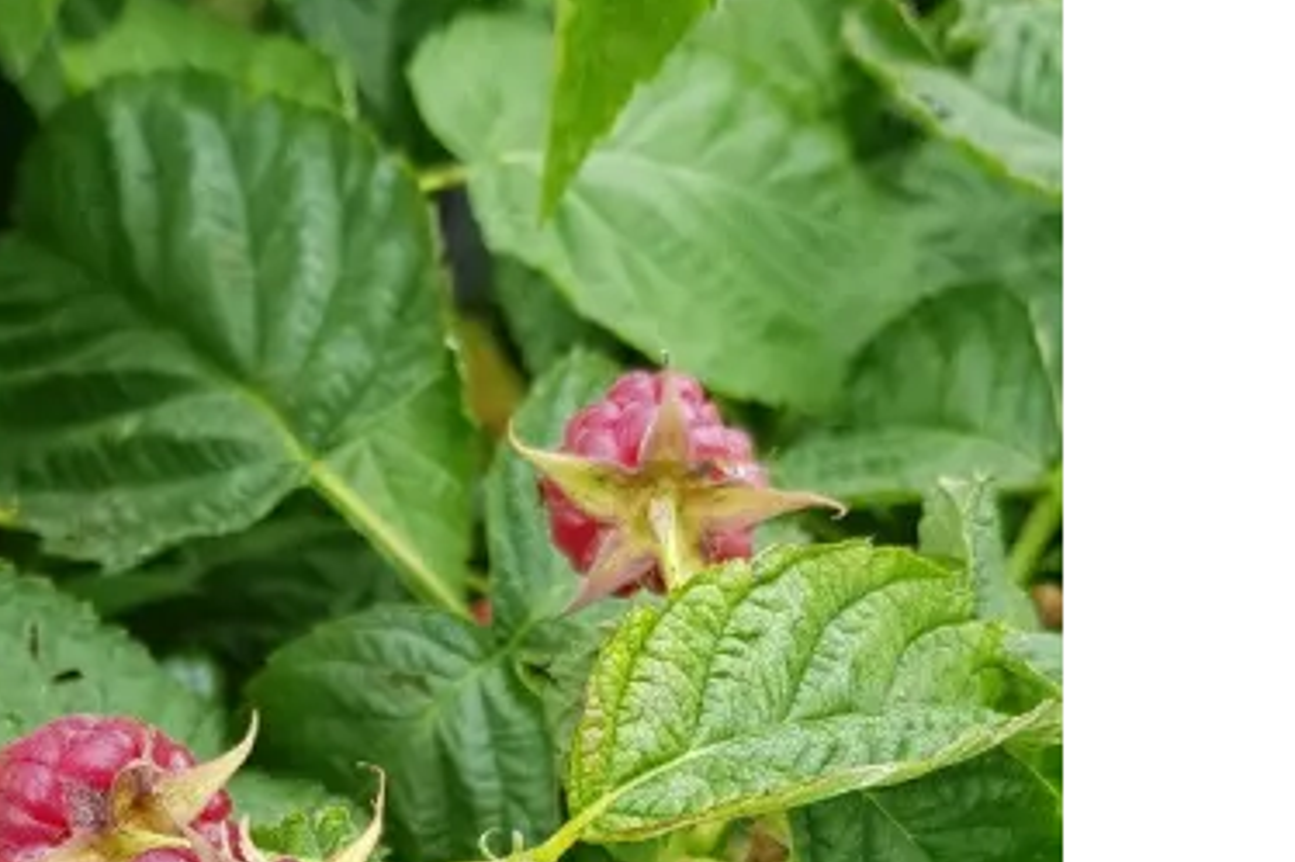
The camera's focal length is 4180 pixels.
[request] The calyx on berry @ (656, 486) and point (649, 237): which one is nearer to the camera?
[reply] the calyx on berry @ (656, 486)
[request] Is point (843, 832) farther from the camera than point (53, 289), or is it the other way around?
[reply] point (53, 289)
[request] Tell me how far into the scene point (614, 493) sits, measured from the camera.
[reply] about 289 millimetres
